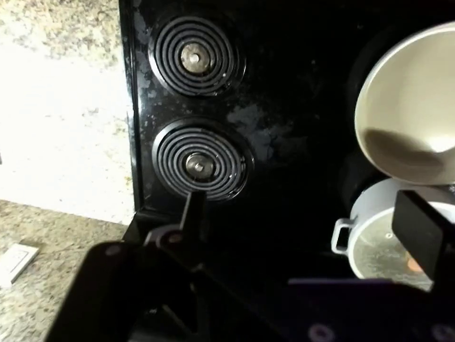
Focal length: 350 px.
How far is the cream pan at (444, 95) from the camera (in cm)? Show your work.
True size ≈ 28.3 cm
Edges: (446, 23), (446, 184)
Apparent size = 184 - 23 = 161 px
Depth = focal length · true size / apparent size = 350 · 28.3 / 161 = 61.5 cm
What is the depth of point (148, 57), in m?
0.66
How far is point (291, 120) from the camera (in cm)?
68.0
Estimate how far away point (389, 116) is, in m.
0.64
